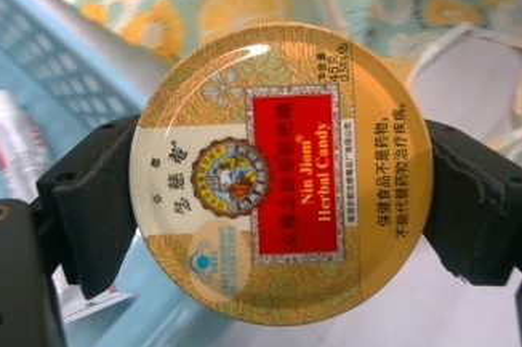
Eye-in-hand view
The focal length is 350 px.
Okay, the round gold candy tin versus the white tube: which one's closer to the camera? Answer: round gold candy tin
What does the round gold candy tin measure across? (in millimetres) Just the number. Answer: 63
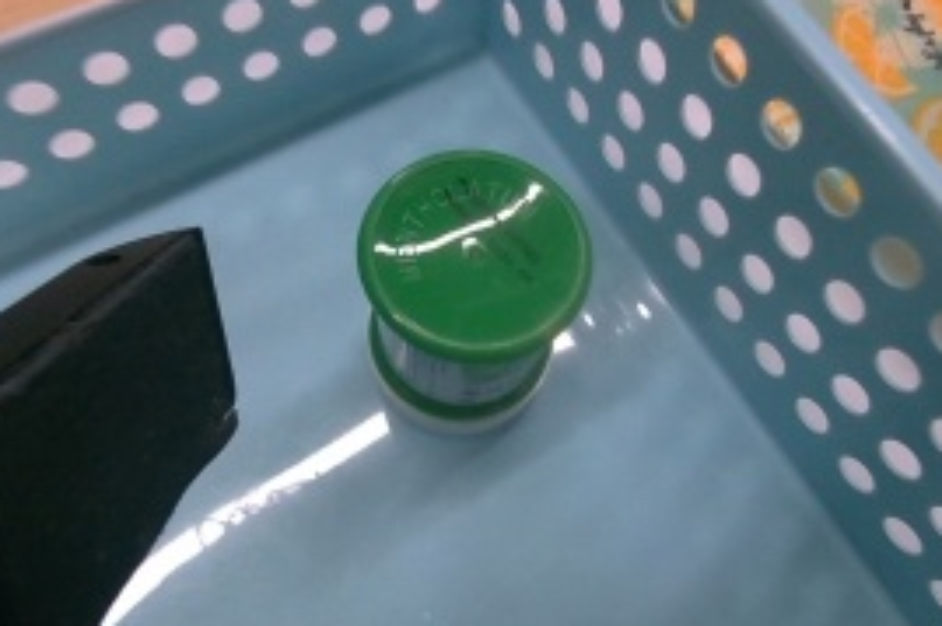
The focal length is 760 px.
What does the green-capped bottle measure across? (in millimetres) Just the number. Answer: 37
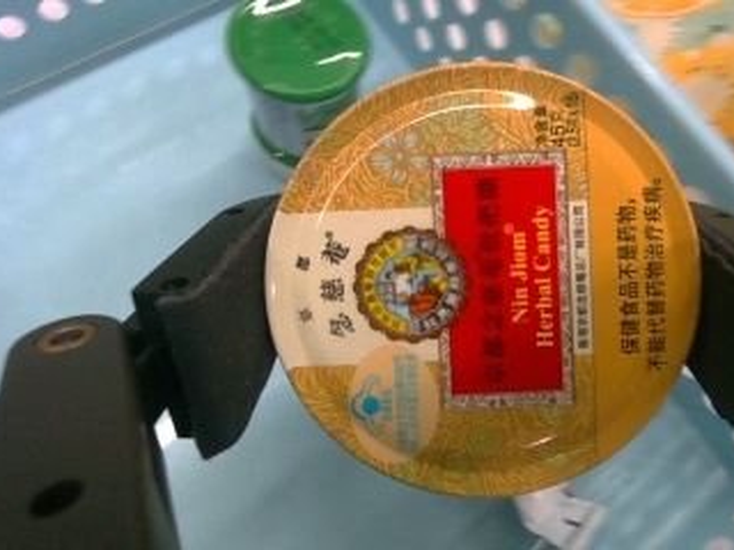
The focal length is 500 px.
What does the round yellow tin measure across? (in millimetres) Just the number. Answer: 63
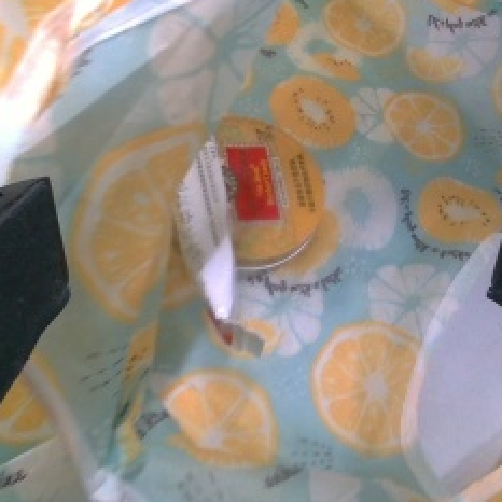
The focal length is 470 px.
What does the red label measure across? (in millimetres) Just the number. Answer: 16
